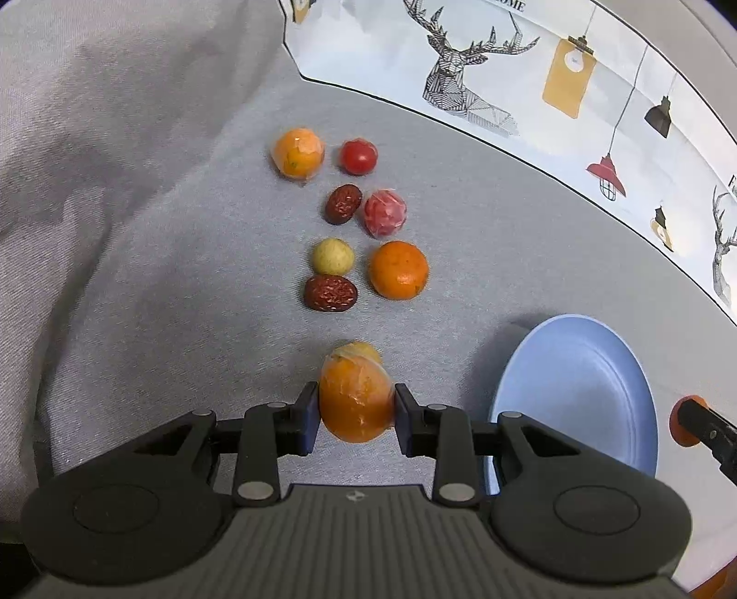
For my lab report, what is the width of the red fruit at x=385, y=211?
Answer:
Roughly 1.2in
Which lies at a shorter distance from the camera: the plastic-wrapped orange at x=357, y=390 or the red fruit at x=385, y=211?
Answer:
The plastic-wrapped orange
